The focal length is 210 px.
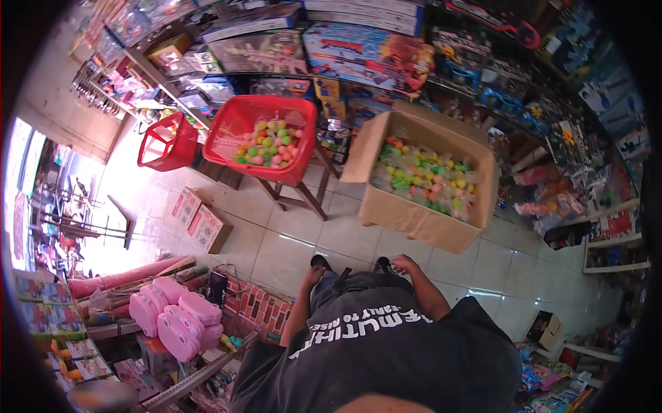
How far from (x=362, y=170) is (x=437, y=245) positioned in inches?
13.94

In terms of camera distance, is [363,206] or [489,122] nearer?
[363,206]

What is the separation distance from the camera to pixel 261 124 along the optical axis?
0.788 meters

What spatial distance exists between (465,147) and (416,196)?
0.893 ft

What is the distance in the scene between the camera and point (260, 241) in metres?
1.509

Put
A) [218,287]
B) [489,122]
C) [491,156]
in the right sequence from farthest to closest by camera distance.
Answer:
[218,287], [489,122], [491,156]

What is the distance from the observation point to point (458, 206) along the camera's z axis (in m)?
0.642

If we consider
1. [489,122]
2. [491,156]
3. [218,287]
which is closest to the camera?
[491,156]

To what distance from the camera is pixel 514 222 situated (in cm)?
128.2

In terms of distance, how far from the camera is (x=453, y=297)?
1269mm

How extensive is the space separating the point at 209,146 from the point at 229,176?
81.1 centimetres

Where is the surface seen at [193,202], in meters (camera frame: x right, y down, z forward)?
(-1.101, -0.039, 1.429)

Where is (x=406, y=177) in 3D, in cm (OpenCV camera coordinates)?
(26.4, -10.8, 72.1)

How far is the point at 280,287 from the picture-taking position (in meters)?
1.394

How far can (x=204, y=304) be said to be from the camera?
0.863 meters

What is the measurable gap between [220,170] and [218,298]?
0.938m

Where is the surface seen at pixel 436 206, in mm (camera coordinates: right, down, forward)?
(367, -3, 681)

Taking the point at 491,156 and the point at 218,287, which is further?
the point at 218,287

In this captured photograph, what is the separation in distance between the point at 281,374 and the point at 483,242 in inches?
65.19

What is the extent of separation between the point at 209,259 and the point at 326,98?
154.9cm

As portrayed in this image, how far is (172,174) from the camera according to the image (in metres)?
1.734

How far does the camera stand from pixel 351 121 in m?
1.368
